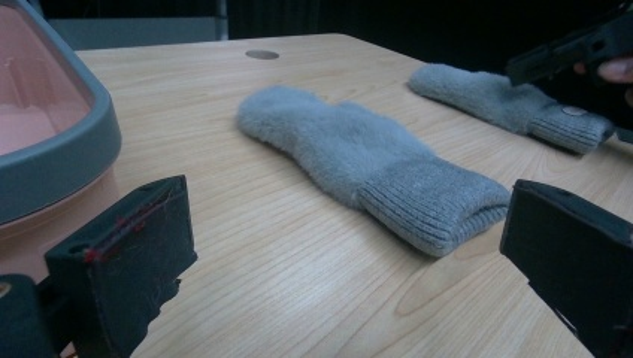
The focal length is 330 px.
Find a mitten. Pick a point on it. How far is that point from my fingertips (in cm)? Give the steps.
Where the fingertips would meet: at (344, 200), depth ≈ 11.4 cm
Mitten: at (438, 203), depth ≈ 18.2 cm
Ahead = object depth - fingertip depth = 18.2 - 11.4 = 6.8 cm
Right of the fingertips ≈ 5.9 cm
Down from the fingertips ≈ 0.6 cm
Total distance = √(ahead² + right² + down²) = √(6.8² + 5.9² + 0.6²) = 9.0 cm
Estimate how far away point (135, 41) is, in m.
1.180
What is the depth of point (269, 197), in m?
0.216
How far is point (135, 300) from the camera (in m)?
0.065
